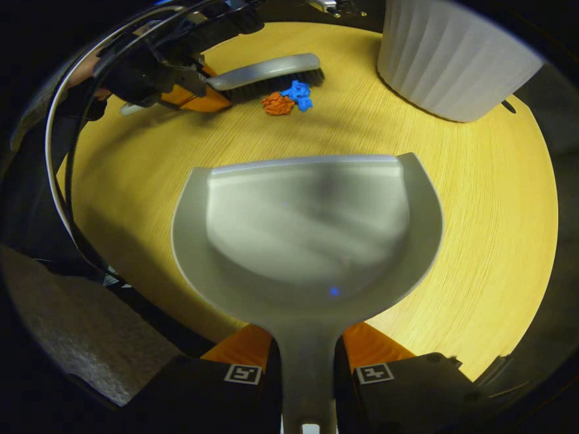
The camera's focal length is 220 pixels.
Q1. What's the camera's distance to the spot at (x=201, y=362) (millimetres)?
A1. 66 millimetres

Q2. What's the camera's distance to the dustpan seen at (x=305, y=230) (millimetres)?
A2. 177 millimetres

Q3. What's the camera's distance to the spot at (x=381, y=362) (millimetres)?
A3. 69 millimetres

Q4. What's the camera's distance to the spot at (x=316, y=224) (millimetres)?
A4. 177 millimetres

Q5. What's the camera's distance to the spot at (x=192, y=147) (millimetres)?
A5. 235 millimetres

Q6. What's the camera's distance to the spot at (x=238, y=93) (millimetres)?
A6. 242 millimetres

